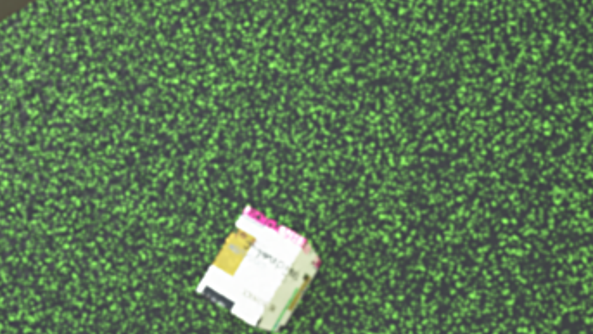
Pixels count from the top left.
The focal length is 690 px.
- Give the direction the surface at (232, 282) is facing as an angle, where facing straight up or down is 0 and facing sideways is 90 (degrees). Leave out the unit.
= 0
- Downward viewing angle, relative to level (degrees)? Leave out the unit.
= 72
